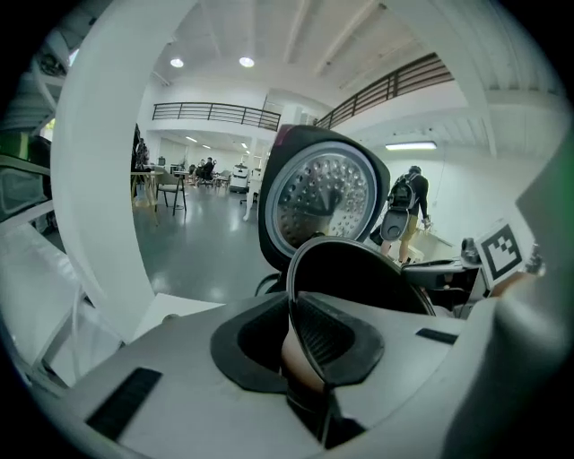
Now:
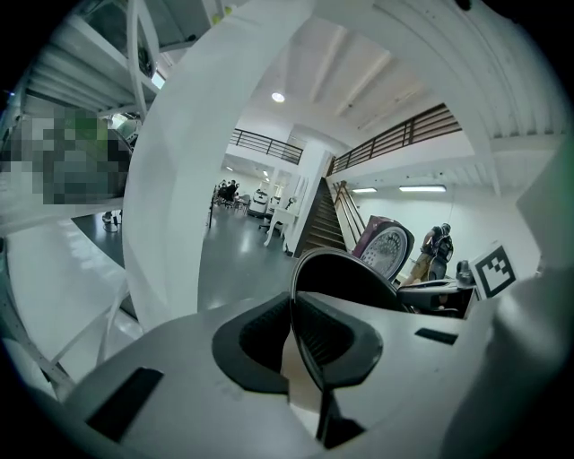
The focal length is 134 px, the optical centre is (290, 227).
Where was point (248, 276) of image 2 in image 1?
[226, 254]
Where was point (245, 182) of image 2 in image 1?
[222, 158]
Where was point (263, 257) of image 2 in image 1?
[244, 233]
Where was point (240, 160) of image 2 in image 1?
[215, 135]
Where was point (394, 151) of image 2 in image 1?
[377, 106]
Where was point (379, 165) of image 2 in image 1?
[363, 122]
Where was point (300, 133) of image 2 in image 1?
[276, 97]
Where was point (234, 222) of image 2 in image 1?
[218, 202]
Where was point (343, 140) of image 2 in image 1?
[324, 101]
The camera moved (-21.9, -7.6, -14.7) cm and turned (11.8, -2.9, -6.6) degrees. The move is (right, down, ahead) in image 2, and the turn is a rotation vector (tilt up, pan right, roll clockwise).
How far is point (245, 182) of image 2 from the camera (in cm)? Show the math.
Match in image 1: (222, 158)
Lens distortion: too large to triangulate
Depth by eye ≈ 530.6 cm
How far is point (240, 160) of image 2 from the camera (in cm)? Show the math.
Match in image 1: (215, 135)
Lens distortion: too large to triangulate
Depth by eye ≈ 504.3 cm
